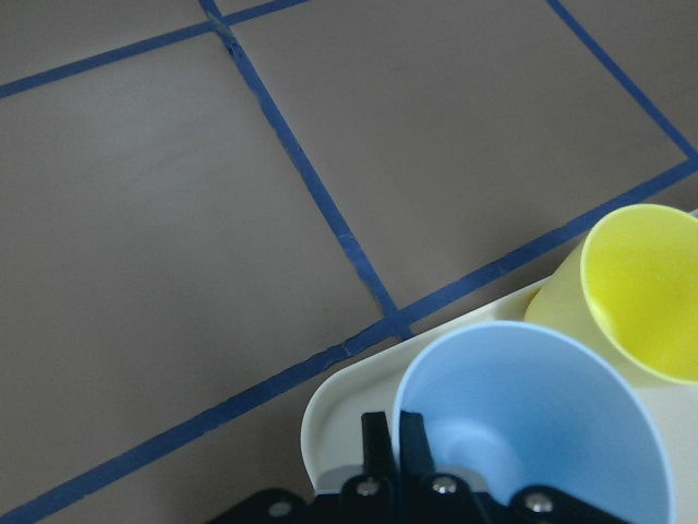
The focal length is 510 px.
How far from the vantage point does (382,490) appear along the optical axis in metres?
0.112

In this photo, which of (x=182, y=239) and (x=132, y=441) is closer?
(x=132, y=441)

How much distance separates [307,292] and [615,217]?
0.155 meters

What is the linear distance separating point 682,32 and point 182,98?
14.83 inches

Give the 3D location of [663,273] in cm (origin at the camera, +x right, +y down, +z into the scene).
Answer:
(14.6, 0.4, 23.6)

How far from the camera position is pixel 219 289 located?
0.275 metres

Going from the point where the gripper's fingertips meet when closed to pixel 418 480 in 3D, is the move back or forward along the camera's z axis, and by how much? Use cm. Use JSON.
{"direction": "back", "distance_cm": 4.2}

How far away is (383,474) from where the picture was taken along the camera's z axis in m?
0.122

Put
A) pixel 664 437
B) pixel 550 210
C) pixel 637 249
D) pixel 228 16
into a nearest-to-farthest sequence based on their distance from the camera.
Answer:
pixel 637 249 < pixel 664 437 < pixel 550 210 < pixel 228 16

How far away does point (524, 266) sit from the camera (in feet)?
0.976

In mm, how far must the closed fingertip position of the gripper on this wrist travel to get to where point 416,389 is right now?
20

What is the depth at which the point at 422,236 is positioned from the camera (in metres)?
0.299

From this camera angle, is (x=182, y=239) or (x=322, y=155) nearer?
(x=182, y=239)

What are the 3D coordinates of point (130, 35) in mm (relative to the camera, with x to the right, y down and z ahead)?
(-147, -152, 336)

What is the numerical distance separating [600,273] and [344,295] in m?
0.133

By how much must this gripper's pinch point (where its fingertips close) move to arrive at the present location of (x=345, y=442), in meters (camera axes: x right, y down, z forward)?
(-0.016, 0.030, 0.087)

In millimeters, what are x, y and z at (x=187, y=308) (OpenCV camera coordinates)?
(-88, 24, 269)

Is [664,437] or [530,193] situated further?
[530,193]

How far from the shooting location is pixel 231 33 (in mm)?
344

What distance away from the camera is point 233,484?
0.783ft

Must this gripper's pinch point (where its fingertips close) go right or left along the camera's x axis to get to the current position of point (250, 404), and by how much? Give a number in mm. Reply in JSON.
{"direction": "left", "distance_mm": 63}

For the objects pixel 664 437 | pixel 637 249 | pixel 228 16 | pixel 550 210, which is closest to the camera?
pixel 637 249

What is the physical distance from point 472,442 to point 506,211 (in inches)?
6.32

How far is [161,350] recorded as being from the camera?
259 mm

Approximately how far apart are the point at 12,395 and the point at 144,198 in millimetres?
121

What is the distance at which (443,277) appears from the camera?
0.290 m

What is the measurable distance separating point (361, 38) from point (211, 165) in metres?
0.143
